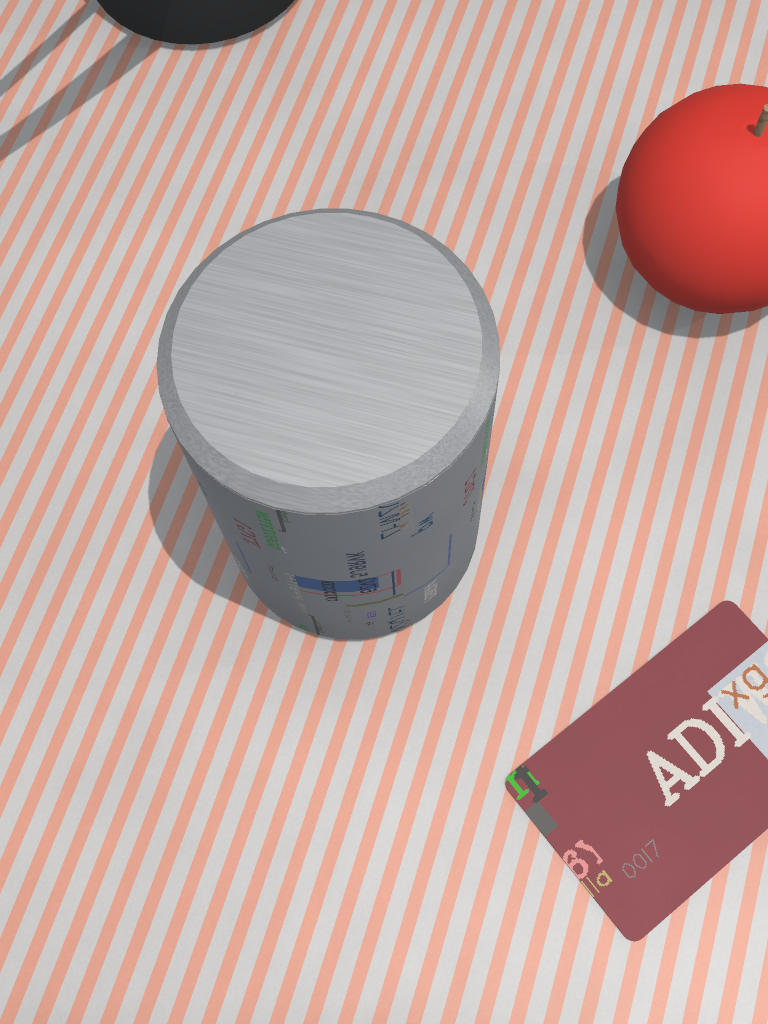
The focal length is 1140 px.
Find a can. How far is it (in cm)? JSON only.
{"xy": [336, 413], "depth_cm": 23.5}
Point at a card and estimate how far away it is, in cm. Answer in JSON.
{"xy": [660, 774], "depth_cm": 31.3}
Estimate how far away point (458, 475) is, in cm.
24.6
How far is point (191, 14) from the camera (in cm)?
39.4
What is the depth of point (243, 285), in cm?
24.7
